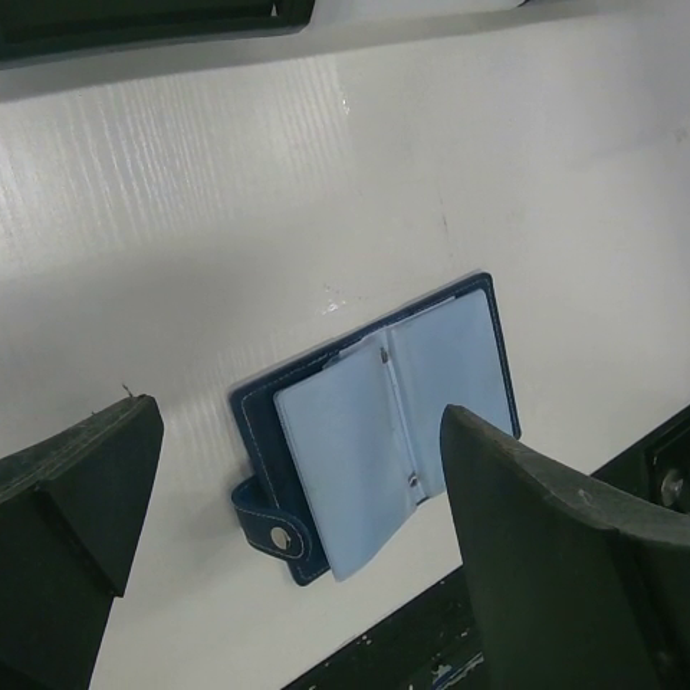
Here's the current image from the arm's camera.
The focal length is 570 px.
To center on the card holder at [339, 427], the arm must translate right.
The along-axis distance from the fingertips to the card holder at [339, 427] works out to 5.0 centimetres.
